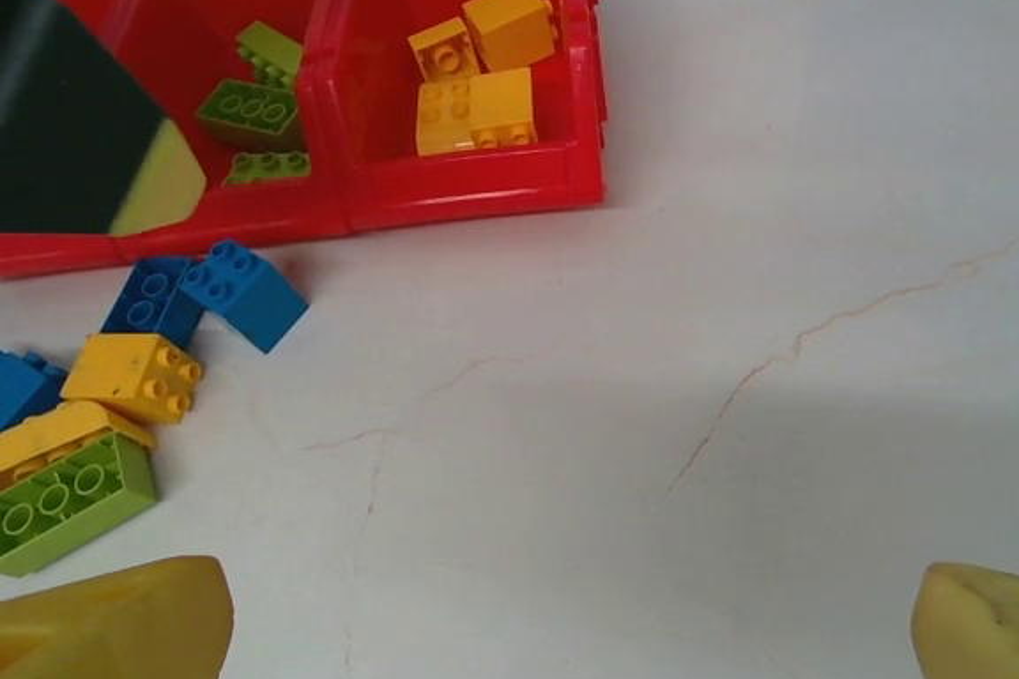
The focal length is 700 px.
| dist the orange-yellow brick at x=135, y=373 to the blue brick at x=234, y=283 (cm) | 6 |
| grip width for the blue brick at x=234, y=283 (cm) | 3 |
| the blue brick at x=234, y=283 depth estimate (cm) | 31 |
